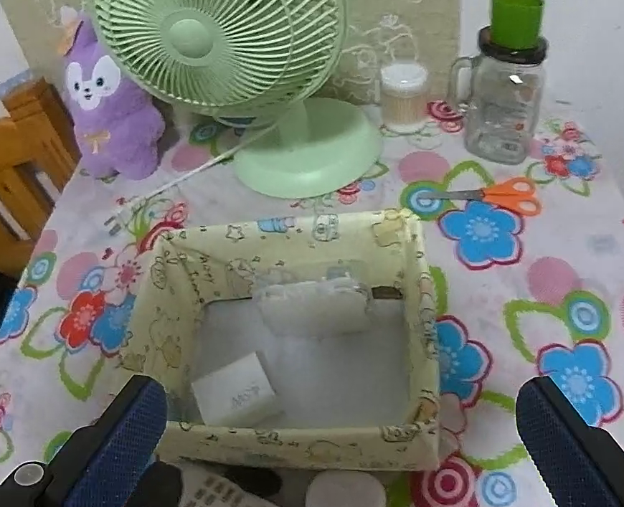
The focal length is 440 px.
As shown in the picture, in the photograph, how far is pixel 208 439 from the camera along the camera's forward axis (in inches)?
8.78

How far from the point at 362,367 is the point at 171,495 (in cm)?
23.3

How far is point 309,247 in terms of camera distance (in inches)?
12.45

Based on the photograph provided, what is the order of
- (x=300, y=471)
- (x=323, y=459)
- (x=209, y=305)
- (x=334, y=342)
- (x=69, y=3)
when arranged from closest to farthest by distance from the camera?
(x=323, y=459) → (x=300, y=471) → (x=334, y=342) → (x=209, y=305) → (x=69, y=3)

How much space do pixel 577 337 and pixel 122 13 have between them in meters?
0.443

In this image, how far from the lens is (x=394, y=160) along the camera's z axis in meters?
0.478

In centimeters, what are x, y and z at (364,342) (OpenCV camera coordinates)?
(4.1, 6.9, 33.8)

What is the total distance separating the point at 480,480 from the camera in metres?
0.261

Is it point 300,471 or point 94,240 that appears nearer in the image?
point 300,471

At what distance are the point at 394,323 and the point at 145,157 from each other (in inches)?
14.72

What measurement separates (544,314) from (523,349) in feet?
0.132

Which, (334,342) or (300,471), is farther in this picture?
(334,342)

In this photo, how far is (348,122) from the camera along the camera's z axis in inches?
19.61

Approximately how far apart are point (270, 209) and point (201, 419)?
9.09 inches

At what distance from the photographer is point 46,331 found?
1.337ft

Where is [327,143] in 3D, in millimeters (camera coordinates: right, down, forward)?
(16, -121, 479)

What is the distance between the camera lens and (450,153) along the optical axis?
473mm

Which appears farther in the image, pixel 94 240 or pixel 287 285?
pixel 94 240

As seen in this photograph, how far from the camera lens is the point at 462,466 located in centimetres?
27.2

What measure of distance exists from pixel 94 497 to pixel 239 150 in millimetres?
474

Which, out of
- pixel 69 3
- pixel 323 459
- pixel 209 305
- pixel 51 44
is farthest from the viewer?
pixel 51 44

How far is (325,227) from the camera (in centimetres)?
30.3

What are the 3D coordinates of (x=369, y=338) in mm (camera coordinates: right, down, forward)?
(45, 66, 341)
